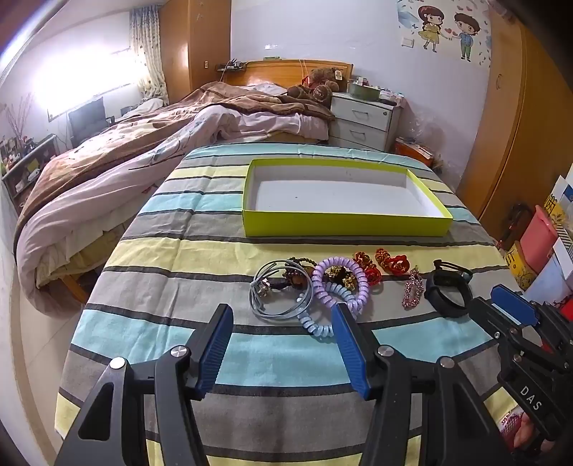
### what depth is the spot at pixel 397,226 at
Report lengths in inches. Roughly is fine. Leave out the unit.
9

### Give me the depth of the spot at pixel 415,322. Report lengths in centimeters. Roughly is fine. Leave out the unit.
17

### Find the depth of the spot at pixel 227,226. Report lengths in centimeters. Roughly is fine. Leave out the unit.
26

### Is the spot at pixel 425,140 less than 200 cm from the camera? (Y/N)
Y

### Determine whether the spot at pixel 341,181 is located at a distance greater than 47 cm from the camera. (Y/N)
N

